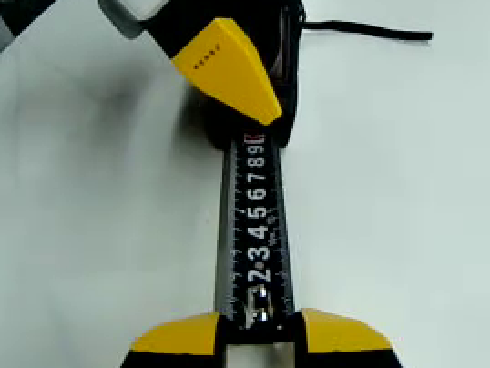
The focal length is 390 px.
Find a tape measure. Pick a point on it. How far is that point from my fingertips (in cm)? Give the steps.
Where the fingertips would meet: pixel (276, 307), depth ≈ 12.5 cm
Tape measure: pixel (255, 301), depth ≈ 11.8 cm
Ahead = object depth − fingertip depth = 11.8 − 12.5 = -0.7 cm
Right of the fingertips ≈ -0.7 cm
Down from the fingertips ≈ -0.6 cm
Total distance = √(ahead² + right² + down²) = √((-0.7)² + (-0.7)² + (-0.6)²) = 1.2 cm
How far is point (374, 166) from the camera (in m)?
0.20
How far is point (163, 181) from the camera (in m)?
0.18
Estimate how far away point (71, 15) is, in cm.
36.3
